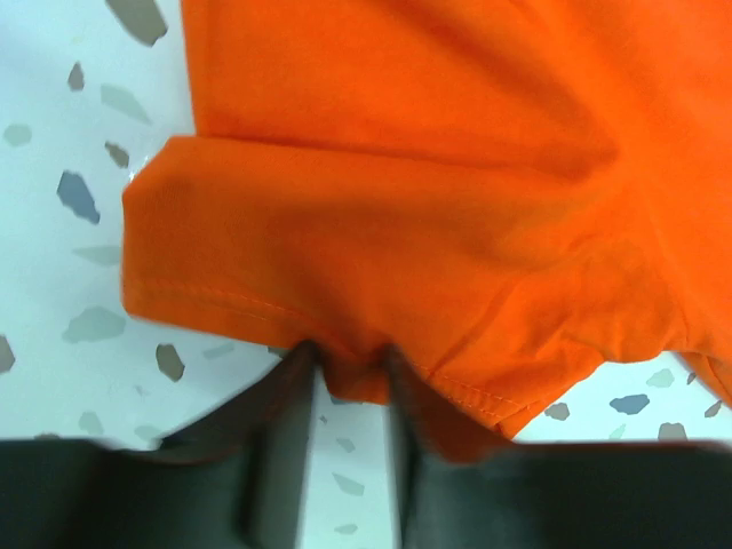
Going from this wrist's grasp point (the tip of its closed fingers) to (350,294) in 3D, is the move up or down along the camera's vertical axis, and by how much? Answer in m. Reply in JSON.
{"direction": "up", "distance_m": 0.019}

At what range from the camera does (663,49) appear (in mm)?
130

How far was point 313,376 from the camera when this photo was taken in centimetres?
13.3

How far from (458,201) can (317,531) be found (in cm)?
13.7

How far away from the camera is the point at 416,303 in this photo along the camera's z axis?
0.144 metres

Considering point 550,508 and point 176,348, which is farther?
point 176,348

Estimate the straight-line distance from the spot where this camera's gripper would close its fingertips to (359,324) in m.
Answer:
0.012

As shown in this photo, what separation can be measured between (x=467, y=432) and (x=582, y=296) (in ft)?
0.305

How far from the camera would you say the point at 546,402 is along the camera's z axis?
161 millimetres

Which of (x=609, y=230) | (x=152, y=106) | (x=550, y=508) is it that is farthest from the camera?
(x=609, y=230)

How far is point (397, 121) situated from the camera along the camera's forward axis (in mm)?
130

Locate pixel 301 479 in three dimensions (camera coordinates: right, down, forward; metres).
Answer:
(-0.018, 0.051, 0.113)

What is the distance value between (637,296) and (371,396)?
97mm

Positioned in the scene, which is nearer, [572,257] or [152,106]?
[152,106]

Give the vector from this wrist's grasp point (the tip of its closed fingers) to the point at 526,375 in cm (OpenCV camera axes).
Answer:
(6.2, 1.0, 0.7)

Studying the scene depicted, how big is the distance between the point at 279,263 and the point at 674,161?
130 millimetres

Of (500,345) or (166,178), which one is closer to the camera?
(166,178)

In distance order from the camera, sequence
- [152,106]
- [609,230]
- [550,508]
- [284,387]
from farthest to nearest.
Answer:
1. [609,230]
2. [152,106]
3. [284,387]
4. [550,508]

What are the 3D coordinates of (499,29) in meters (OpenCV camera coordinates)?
(0.035, -0.069, 0.123)

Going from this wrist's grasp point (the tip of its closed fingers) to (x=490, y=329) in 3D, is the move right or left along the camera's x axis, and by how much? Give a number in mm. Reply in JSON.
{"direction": "right", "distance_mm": 47}

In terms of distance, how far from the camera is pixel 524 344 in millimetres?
153

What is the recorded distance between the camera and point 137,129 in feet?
0.410

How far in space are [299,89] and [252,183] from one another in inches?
1.16

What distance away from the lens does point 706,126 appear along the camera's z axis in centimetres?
13.8

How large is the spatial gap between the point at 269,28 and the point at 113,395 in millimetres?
126

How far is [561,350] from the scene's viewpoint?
155 mm

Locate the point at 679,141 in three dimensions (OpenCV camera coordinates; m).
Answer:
(0.097, -0.043, 0.139)
